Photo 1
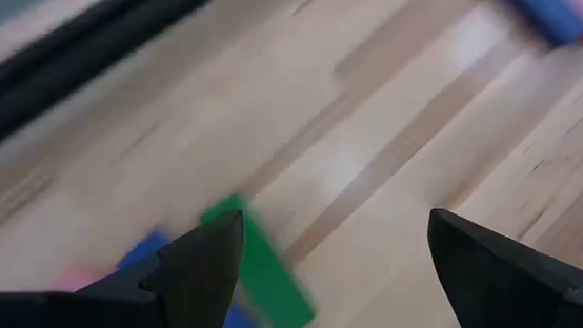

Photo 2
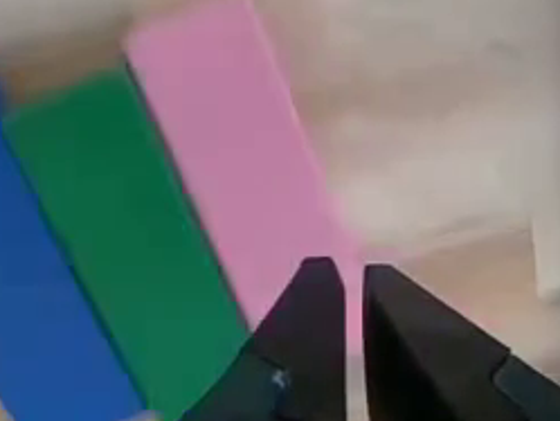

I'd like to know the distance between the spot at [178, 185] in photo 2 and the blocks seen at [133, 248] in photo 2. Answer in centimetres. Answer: Roughly 1.5 cm.
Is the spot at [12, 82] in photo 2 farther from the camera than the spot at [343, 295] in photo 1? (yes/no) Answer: No.
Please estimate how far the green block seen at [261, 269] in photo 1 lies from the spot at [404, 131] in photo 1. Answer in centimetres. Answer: Roughly 10.9 cm.
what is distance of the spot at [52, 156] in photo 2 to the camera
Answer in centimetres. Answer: Roughly 13.5 cm.
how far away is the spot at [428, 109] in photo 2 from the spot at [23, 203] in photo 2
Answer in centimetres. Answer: Roughly 8.3 cm.
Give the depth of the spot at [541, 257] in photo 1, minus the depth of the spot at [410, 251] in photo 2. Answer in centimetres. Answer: -9.3 cm.
